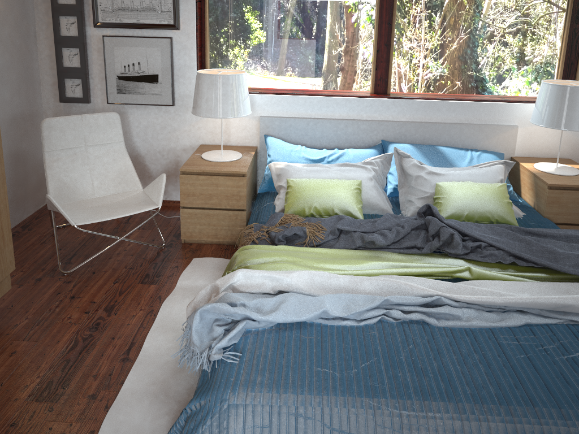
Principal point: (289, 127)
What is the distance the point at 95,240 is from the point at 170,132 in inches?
36.7

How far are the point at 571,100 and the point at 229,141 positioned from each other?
232 cm

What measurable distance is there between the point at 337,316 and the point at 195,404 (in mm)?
610

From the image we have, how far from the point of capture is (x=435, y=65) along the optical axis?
12.0ft

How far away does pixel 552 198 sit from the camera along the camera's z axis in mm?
3040

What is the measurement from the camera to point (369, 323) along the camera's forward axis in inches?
76.3

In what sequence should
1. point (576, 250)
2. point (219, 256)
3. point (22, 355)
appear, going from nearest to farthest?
point (22, 355) → point (576, 250) → point (219, 256)

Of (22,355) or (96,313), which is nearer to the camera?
(22,355)

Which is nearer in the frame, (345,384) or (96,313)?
(345,384)

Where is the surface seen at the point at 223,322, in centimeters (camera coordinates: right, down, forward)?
(-25, 74, 187)

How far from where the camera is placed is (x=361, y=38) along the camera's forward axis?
3.64m

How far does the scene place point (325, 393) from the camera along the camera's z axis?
159cm

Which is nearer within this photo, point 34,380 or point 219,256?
point 34,380

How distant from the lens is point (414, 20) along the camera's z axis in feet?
11.8

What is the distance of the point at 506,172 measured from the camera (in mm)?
3302

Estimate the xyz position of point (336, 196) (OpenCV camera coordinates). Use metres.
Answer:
(0.27, 0.41, 2.90)

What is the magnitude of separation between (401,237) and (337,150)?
1.12 metres

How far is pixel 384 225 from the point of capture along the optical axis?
2540 mm

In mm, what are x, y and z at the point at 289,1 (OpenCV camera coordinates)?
(-2, -922, 3605)

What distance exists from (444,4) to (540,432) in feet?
9.10

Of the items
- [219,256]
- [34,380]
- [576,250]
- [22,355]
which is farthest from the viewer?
[219,256]

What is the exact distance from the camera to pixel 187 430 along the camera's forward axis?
1531mm

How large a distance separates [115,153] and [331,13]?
5.97 ft
